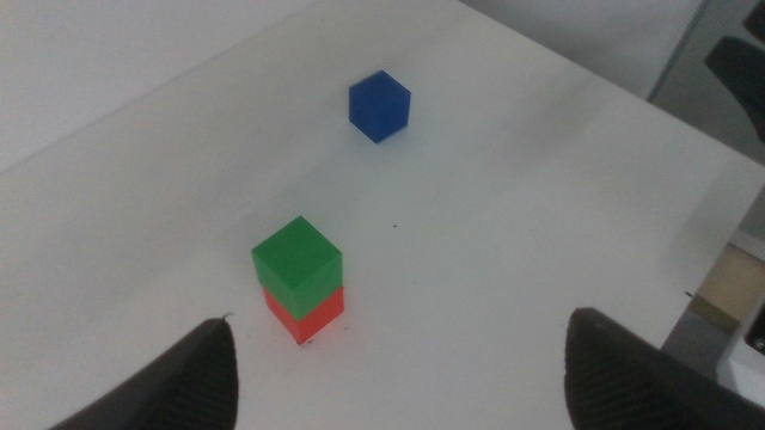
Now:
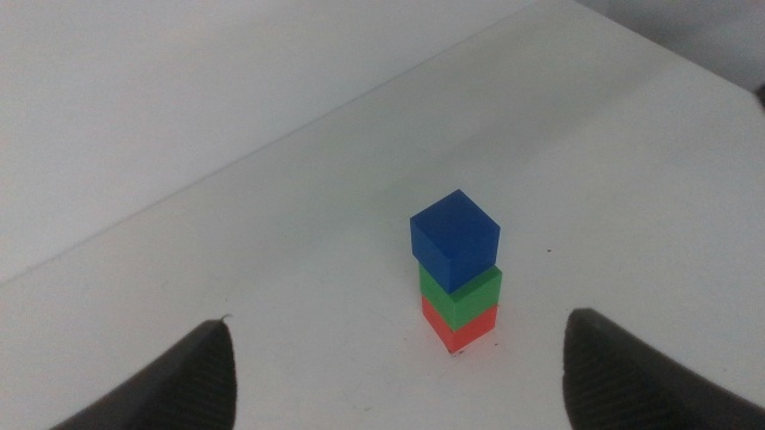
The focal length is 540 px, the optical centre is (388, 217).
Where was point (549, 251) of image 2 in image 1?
[394, 227]
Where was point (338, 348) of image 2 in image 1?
hidden
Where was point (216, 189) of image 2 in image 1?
[14, 191]
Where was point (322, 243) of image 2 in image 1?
[148, 242]
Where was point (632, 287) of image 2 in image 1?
[474, 254]
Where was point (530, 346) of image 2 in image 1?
[380, 326]
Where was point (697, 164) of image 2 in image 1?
[525, 132]
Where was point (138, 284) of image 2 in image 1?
out of view
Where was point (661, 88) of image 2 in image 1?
[489, 62]
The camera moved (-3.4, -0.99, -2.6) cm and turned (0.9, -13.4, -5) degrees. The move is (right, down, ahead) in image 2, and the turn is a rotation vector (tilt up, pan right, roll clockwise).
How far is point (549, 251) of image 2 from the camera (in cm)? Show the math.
In image 1: (394, 227)
Lens distortion: small
Without the rotation = (394, 227) rotated by (-0.9, 13.4, 5) degrees = (522, 242)
Shift in x = 522 - 549 = -27 px
Pixels from centre = 522 - 388 = 134 px
Depth = (focal length * move right - pixels from centre * move ahead) / shift = (540 * (-3.4) - 134 * (-2.6)) / (-27) = (-1836 - (-348.4)) / (-27) = -1487.6 / (-27) = 55.1 cm
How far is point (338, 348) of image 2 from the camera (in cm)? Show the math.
In image 1: hidden, so can't triangulate
Depth by eye ≈ 52.1 cm
